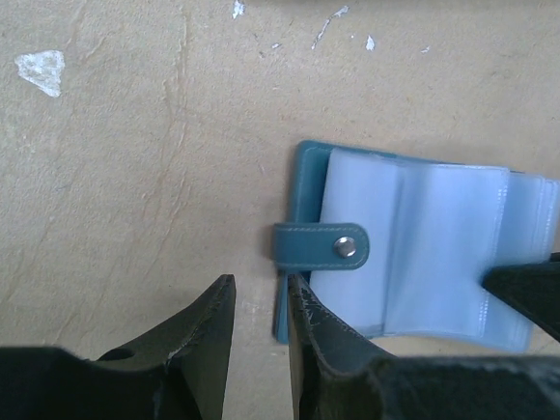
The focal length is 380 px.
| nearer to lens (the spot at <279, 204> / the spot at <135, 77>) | spot at <135, 77> |
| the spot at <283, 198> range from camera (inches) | 7.4 |
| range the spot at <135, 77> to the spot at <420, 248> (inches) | 6.3 |
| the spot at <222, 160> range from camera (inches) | 6.9 |
